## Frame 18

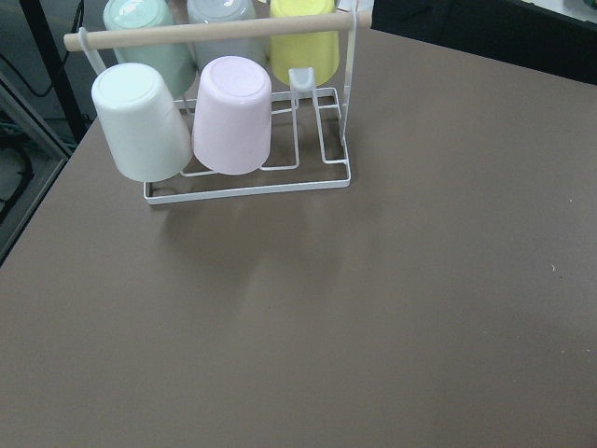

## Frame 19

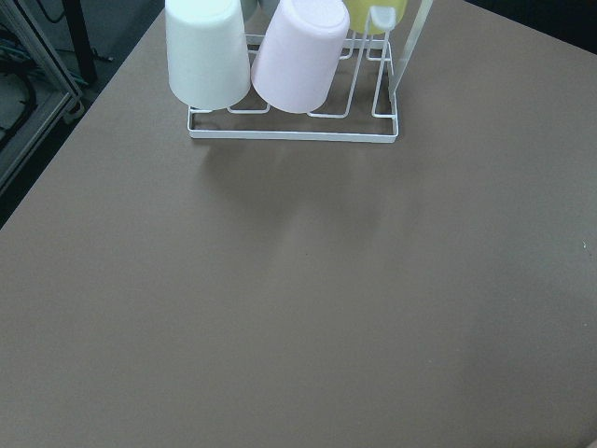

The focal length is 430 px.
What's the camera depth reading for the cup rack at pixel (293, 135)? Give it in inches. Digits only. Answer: 18.6
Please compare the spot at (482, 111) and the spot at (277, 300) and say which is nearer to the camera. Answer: spot at (277, 300)
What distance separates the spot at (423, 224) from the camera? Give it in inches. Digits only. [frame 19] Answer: 17.9
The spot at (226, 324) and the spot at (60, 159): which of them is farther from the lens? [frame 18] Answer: spot at (60, 159)
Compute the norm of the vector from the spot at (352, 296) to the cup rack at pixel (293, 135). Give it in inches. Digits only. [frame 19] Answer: 7.2
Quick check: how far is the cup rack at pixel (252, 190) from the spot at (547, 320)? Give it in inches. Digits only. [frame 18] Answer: 13.0
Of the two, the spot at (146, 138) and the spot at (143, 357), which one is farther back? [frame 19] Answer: spot at (146, 138)
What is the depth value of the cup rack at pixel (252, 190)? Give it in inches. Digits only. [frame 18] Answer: 18.9
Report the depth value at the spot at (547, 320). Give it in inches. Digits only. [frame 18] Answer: 16.9
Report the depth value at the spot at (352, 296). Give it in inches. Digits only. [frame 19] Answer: 16.7
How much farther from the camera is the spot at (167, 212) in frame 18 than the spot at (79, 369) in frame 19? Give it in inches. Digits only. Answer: 3.6
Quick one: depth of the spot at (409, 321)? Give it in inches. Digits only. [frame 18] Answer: 16.9
